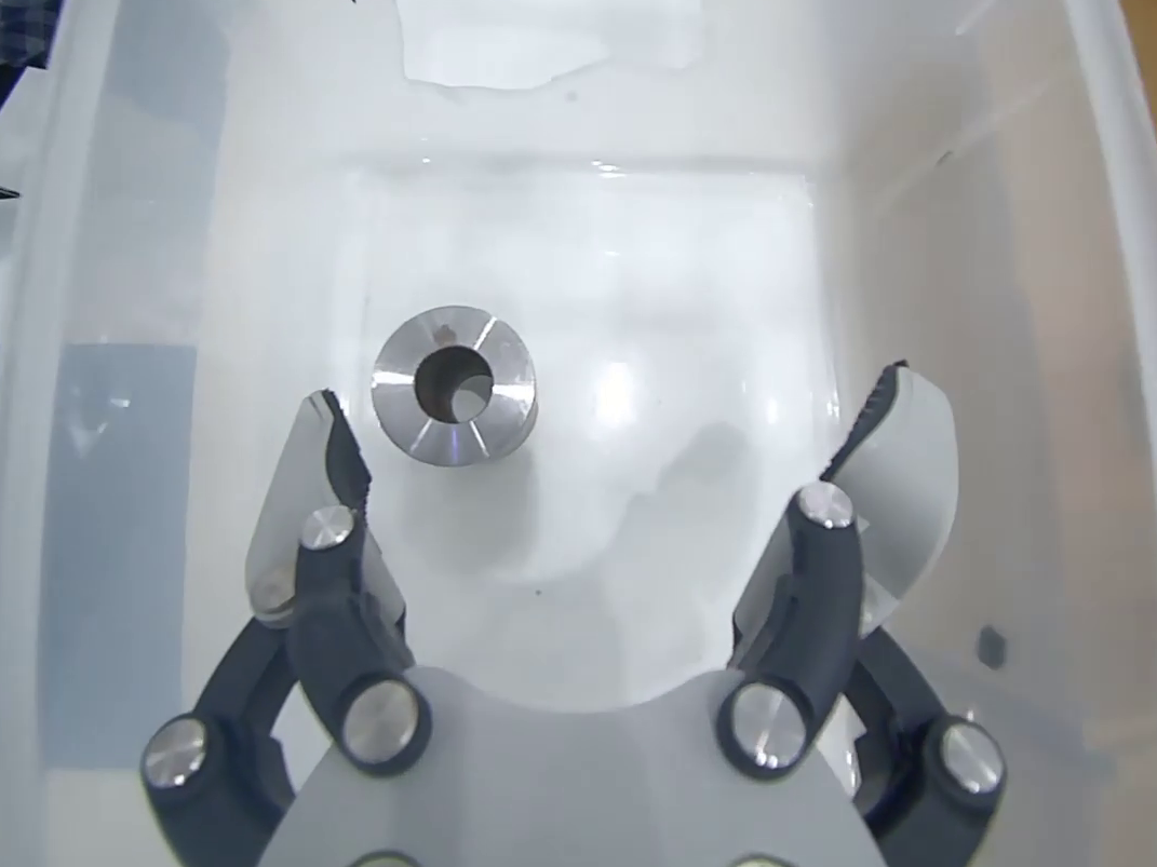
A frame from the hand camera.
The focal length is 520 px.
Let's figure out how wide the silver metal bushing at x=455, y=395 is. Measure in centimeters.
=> 3.7 centimeters
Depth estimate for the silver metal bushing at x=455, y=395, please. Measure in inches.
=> 5.1 inches
